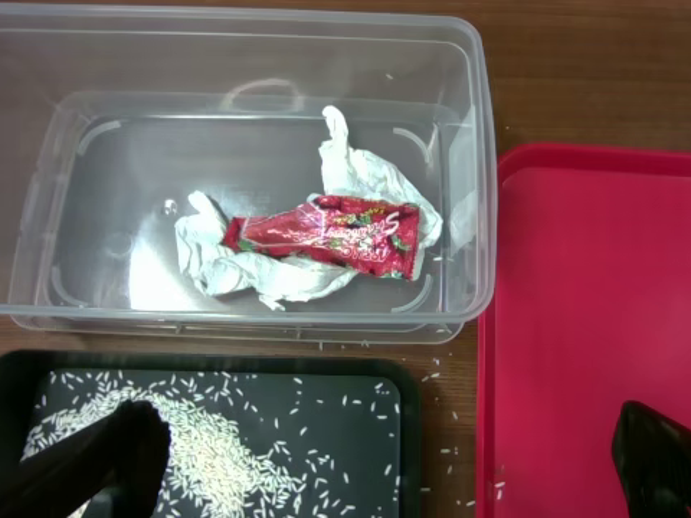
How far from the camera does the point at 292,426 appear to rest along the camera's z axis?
31.9 cm

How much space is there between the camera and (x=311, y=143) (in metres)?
0.378

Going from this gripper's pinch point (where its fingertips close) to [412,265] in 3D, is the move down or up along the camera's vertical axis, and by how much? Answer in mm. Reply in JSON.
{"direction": "up", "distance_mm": 30}

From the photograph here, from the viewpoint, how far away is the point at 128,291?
0.357 metres

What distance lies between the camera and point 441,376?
1.053 feet

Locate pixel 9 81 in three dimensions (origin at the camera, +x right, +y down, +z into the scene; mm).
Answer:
(-228, -121, 341)

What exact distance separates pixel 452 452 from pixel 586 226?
193 millimetres

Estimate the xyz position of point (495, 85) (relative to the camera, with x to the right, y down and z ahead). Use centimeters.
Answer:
(12.6, -14.5, 37.9)

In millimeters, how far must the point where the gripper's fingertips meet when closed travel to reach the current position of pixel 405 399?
233

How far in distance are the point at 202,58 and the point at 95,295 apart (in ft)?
0.613

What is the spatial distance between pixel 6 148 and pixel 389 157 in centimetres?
26.8

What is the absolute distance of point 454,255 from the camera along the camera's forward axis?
0.320 metres

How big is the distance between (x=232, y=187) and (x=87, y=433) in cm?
30.7

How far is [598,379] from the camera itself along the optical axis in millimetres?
310

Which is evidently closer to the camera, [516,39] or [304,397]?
[304,397]

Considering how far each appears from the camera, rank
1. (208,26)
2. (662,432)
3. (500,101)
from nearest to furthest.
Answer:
(662,432) < (208,26) < (500,101)

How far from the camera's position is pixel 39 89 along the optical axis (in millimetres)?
366

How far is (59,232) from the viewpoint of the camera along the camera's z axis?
375 millimetres

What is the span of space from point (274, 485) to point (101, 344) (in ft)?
0.522

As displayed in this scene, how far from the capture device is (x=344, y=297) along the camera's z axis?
0.338 m

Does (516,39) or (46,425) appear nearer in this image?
(46,425)

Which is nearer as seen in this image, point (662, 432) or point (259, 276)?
point (662, 432)

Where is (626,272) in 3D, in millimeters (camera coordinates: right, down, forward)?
(209, 10, 327)

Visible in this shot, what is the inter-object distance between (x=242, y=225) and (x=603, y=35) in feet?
1.132

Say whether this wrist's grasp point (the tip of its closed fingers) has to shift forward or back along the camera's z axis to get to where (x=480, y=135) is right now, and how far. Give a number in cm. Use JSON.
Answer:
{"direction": "forward", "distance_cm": 16.6}

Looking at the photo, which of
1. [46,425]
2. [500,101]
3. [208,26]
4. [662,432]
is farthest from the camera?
[500,101]

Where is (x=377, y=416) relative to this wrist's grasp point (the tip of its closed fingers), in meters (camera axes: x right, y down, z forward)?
(0.014, 0.073, 0.221)
